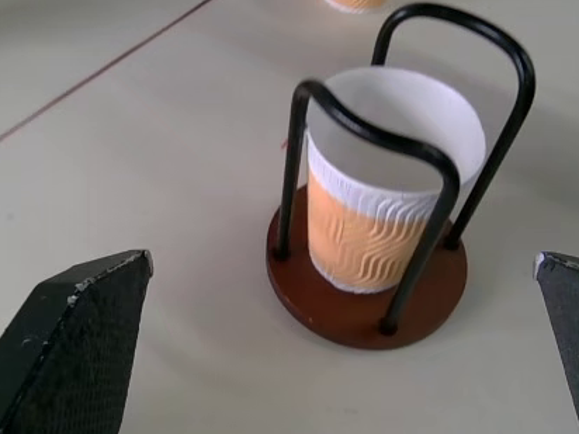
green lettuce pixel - not in view
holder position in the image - column 332, row 312
